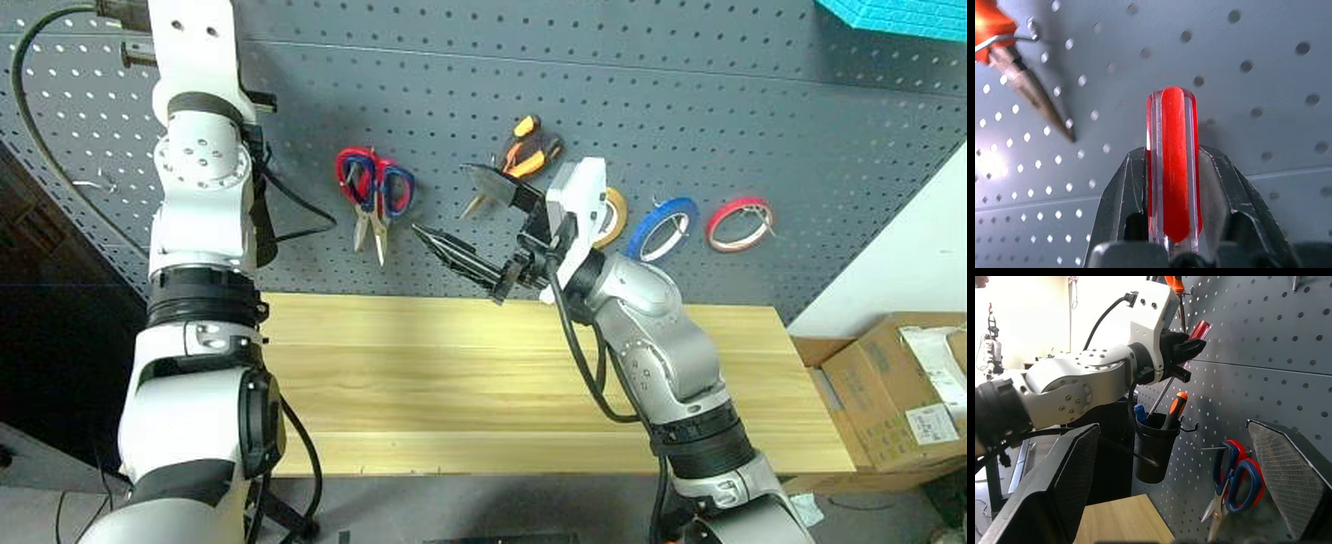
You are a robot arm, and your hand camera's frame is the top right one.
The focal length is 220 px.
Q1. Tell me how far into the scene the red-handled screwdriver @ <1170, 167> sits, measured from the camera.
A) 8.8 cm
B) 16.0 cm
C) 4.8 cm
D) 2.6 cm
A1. A

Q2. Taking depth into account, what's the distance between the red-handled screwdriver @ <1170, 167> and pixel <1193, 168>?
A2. 0.9 cm.

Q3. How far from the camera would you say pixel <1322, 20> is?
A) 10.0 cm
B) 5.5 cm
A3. A

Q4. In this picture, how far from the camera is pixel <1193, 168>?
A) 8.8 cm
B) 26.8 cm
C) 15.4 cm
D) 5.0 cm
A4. A

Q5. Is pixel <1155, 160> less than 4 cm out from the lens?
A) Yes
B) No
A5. B

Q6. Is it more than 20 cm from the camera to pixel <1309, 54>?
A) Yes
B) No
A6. B

